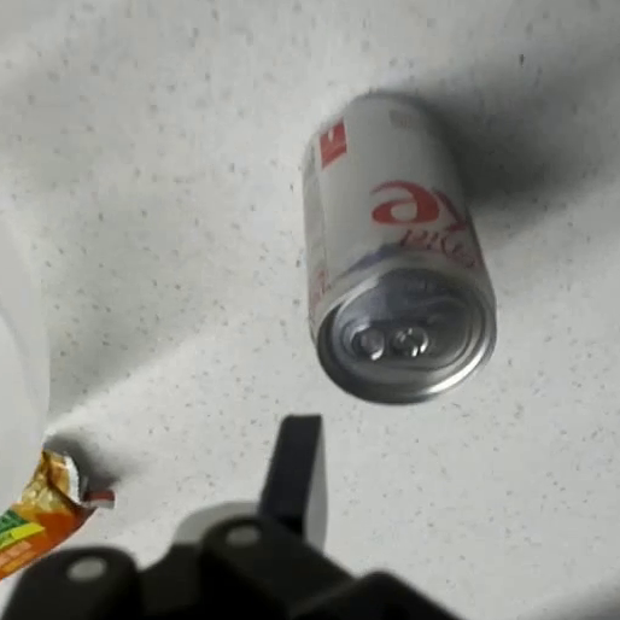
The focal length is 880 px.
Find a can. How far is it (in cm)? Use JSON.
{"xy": [402, 297], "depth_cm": 24.5}
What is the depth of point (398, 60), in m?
0.314
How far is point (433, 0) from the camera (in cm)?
30.1
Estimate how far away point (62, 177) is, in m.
0.331
